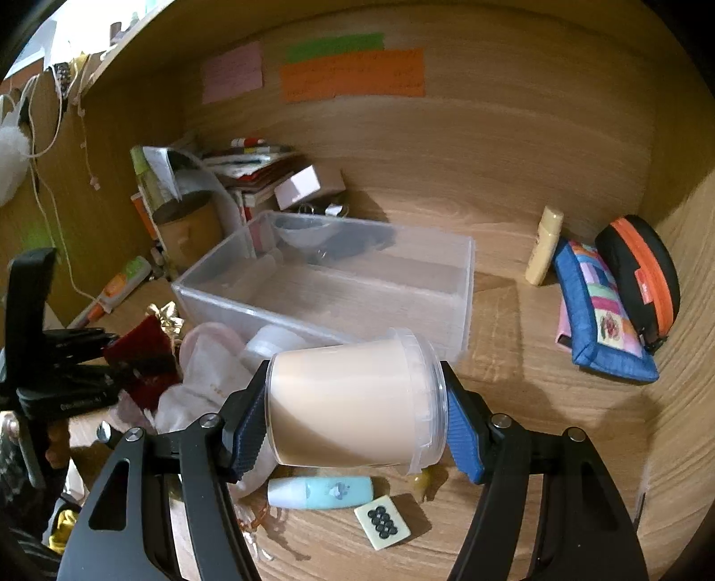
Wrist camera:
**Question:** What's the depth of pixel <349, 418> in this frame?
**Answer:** The camera is 9.0 centimeters from pixel <349, 418>.

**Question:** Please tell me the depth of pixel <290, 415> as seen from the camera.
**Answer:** That's 9.1 centimeters.

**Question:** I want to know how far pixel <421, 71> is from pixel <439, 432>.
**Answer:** Roughly 35.7 centimeters in a straight line.

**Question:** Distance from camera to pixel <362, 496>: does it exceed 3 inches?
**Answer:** Yes.

